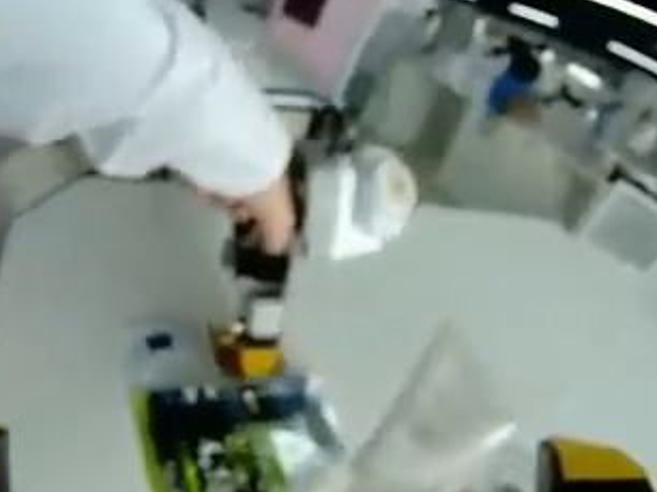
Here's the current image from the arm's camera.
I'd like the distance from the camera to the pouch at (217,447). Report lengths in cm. Around 30.2 cm.
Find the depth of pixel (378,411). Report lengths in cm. Around 38.7 cm.
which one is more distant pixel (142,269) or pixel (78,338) Pixel (142,269).
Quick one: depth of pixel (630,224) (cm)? Around 147.9 cm.
